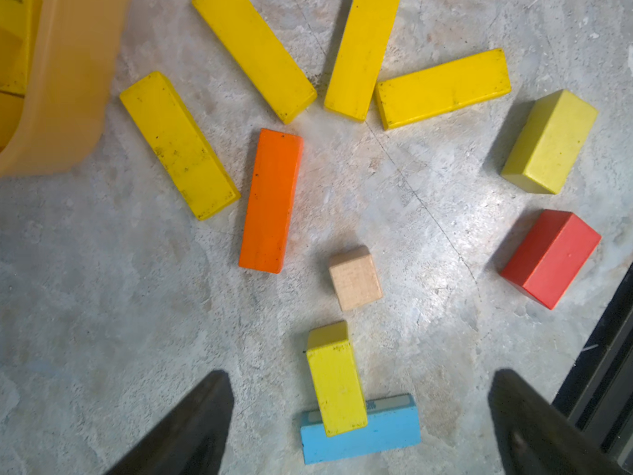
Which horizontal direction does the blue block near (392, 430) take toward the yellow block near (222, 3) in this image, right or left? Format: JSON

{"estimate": "left"}

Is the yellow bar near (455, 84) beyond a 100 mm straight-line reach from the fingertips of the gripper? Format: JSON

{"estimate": true}

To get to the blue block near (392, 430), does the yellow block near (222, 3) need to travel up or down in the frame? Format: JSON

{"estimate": "down"}

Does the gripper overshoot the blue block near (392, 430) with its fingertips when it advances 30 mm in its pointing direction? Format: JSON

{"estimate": false}

